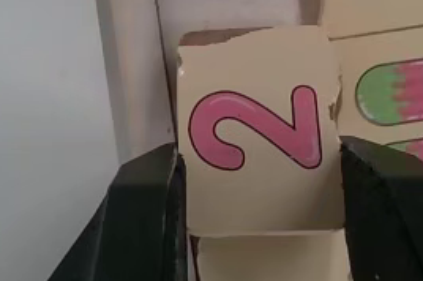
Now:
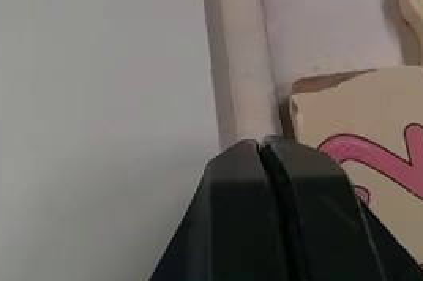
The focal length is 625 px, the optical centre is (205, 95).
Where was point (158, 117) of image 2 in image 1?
[42, 89]
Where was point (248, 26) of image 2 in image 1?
out of view
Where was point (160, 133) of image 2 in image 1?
[45, 107]
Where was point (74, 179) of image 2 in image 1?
out of view
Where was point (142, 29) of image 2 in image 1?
out of view
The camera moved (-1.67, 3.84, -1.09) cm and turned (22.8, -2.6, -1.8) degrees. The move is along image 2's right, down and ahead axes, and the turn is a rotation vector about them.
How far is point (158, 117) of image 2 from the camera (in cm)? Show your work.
Same point in image 1: (42, 89)
Lens distortion: small
Without the rotation = (42, 89) rotated by (-22.8, 2.6, 1.8) degrees = (57, 344)
Parallax in y = 344 − 117 = 227 px
Pixels from centre = 344 − 95 = 249 px
Depth = (focal length × move down − pixels from centre × move ahead) ÷ parallax = (625 × 3.84 − 249 × (-1.09)) ÷ 227 = (2400 − (-271.41)) ÷ 227 = 2671.41 ÷ 227 = 11.8 cm
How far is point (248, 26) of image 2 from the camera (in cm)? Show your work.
Same point in image 1: out of view, so can't triangulate
Depth ≈ 12.4 cm
